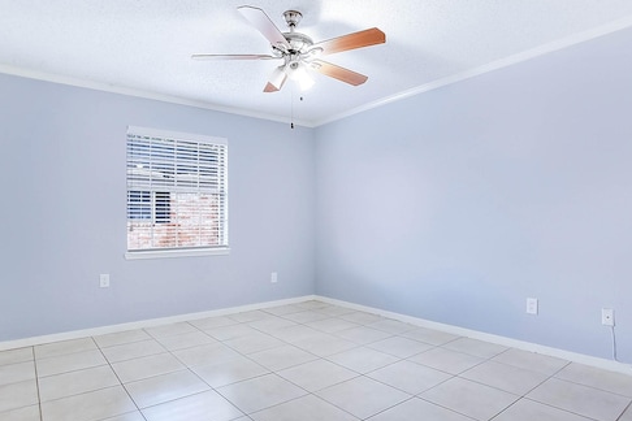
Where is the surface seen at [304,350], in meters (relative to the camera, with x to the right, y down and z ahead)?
(-0.09, 1.15, 3.09)

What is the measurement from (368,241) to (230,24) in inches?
104

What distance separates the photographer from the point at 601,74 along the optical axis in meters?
2.65

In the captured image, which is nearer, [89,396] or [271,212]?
[89,396]

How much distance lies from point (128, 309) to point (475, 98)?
3.77 m

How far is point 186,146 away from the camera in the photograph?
13.7 feet

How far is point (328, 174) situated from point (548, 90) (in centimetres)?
260

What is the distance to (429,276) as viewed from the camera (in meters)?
3.66

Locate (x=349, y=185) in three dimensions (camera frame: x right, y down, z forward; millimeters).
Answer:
(402, -298, 4607)

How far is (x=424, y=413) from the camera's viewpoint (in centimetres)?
203

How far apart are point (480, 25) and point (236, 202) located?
296 cm

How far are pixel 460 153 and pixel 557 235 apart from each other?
106 centimetres

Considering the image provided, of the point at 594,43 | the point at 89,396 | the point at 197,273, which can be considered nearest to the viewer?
the point at 89,396

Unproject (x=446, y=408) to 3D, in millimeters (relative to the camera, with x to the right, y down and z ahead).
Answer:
(733, 1113, 2087)

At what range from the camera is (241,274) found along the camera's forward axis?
14.5 ft

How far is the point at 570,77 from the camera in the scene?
279cm

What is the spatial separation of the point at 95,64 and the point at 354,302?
3.46 meters

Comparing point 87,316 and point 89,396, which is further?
point 87,316

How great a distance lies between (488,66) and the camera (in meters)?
3.24

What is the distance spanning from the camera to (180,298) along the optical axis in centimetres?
400

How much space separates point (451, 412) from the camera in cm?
204

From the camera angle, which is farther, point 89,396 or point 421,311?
point 421,311

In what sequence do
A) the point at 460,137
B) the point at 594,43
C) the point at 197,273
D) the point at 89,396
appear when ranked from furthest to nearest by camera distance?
the point at 197,273, the point at 460,137, the point at 594,43, the point at 89,396
